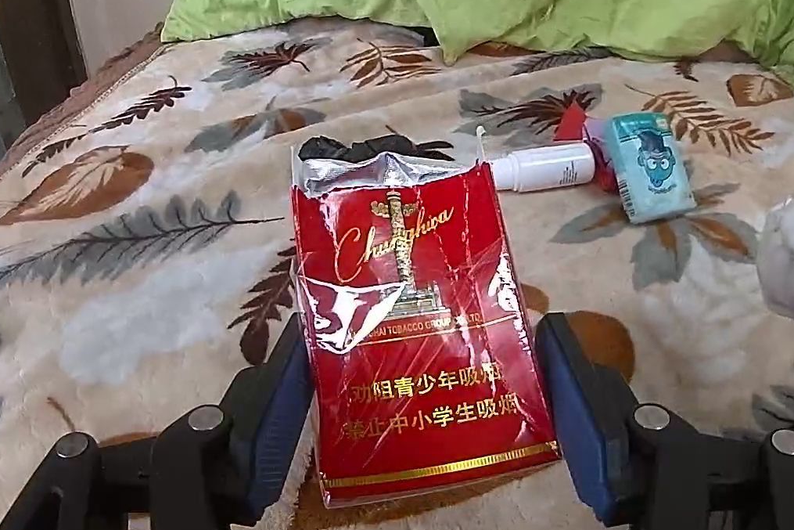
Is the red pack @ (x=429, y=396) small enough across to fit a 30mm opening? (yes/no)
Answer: no
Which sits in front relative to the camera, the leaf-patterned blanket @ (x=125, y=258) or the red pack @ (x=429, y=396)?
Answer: the red pack
